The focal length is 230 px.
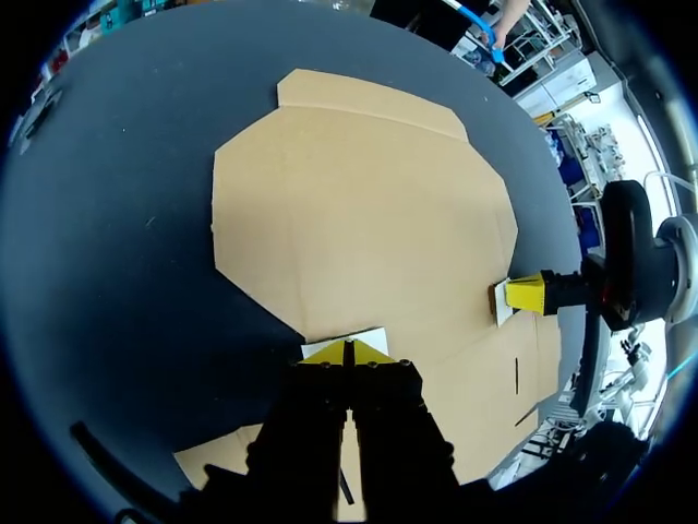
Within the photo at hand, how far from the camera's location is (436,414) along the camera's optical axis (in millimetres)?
123

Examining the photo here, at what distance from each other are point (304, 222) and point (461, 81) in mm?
343

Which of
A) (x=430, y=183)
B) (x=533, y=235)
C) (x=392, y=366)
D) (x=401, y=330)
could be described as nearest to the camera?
(x=392, y=366)

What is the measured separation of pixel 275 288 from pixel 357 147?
9.8 cm

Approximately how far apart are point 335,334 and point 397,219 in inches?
2.96

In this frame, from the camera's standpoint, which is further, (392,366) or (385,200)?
(385,200)

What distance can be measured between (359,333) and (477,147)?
0.221m

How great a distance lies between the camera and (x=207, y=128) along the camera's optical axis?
101mm

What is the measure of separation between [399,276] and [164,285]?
0.125m

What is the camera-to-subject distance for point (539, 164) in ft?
1.017

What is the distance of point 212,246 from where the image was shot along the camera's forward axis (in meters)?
0.095

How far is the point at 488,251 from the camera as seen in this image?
0.168 meters

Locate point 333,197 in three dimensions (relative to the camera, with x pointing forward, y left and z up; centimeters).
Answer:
(12.2, 1.0, 3.2)

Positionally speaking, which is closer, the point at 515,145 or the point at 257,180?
the point at 257,180

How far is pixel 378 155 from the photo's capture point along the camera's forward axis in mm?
140

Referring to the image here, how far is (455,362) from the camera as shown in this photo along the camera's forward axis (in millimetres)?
136

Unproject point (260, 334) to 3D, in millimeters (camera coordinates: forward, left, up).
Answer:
(97, 42, -36)

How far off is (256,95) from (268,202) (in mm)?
84

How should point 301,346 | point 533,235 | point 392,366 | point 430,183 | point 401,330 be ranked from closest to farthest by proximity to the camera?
point 392,366 → point 301,346 → point 401,330 → point 430,183 → point 533,235

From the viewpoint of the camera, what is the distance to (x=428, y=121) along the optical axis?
17.2 centimetres

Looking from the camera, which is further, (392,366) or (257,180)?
(257,180)

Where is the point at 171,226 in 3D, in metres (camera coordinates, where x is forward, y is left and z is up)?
(0.088, 0.088, 0.015)

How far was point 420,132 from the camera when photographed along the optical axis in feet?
0.536
